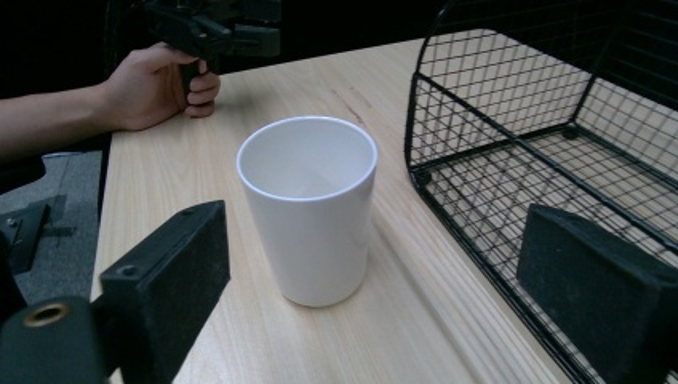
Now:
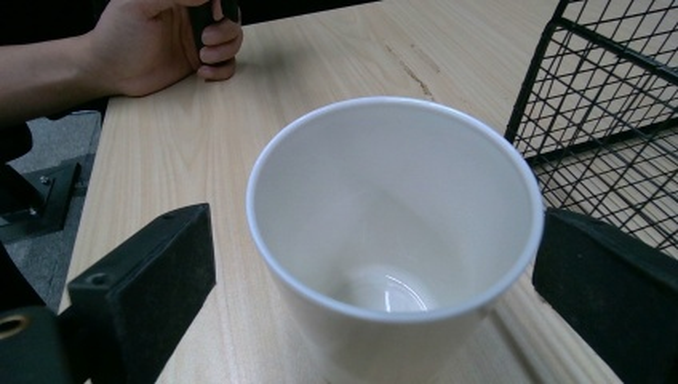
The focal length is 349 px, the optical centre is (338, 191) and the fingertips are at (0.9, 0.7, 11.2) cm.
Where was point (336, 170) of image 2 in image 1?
[285, 159]
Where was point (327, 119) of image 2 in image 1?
[277, 126]
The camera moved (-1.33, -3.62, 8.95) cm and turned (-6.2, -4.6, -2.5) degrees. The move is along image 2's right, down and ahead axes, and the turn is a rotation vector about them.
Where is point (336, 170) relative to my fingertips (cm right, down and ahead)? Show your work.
In image 1: (285, 159)
Lens distortion: small
Without the rotation = (285, 159) rotated by (6.2, 4.6, 2.5) degrees = (315, 119)
Shift in y = 119 - 170 = -51 px
Pixels from centre = 119 - 191 = -72 px
Depth = (focal length * move down - pixels from centre * move ahead) / shift = (349 * (-3.62) - (-72) * 8.95) / (-51) = (-1263.38 - (-644.4)) / (-51) = -618.98 / (-51) = 12.1 cm
Right of the camera = (x - centre x) * depth / focal length = (336 - 338) * 12.1 / 349 = -0.1 cm
Down from the camera = (y - centre y) * depth / focal length = (170 - 191) * 12.1 / 349 = -0.7 cm
Offset = (right, down, depth) - fingertips = (-0.1, -0.7, 12.1) - (0.9, 0.7, 11.2) = (-1.0, -1.4, 0.9) cm
Between the fingers? maybe
